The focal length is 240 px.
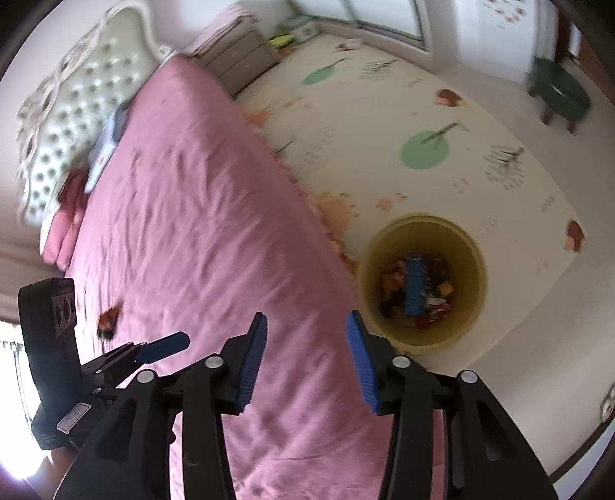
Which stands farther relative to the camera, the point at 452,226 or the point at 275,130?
the point at 275,130

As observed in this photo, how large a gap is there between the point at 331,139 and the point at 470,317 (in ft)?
2.726

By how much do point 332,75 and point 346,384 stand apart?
1.335 m

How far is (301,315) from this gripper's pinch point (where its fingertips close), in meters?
0.142

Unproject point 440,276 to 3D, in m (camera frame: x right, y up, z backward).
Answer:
(0.385, -0.052, -0.599)

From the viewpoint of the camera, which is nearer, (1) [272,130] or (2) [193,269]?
(2) [193,269]

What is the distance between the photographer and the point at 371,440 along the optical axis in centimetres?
19.5

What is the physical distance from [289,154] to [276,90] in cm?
54.8

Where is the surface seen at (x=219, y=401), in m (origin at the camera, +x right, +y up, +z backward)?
(-0.028, -0.046, -0.062)

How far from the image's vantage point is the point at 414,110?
0.757 m

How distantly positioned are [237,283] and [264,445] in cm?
22.8

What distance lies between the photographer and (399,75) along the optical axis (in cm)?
81.0

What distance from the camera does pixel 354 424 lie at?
206mm

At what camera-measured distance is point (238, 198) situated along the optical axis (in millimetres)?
346

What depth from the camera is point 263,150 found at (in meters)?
0.563

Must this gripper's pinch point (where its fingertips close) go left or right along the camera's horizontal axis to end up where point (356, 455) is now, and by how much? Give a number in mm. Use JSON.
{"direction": "right", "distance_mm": 55}

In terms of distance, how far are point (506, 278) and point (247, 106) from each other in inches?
59.87

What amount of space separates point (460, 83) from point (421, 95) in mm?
240

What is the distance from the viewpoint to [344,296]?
1.061ft

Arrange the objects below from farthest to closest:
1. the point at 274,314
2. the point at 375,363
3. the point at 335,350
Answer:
the point at 274,314 → the point at 335,350 → the point at 375,363

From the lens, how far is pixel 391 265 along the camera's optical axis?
0.665 metres

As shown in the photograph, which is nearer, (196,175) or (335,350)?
(335,350)

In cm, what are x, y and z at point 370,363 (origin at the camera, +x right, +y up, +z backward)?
(2.3, -3.7, -7.5)

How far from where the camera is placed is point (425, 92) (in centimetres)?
74.6

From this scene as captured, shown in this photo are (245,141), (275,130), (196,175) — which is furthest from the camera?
(275,130)

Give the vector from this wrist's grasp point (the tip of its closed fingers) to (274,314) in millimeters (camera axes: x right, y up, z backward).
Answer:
(-39, -30, -148)

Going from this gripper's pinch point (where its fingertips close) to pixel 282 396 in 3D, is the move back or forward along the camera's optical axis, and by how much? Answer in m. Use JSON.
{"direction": "forward", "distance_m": 0.118}
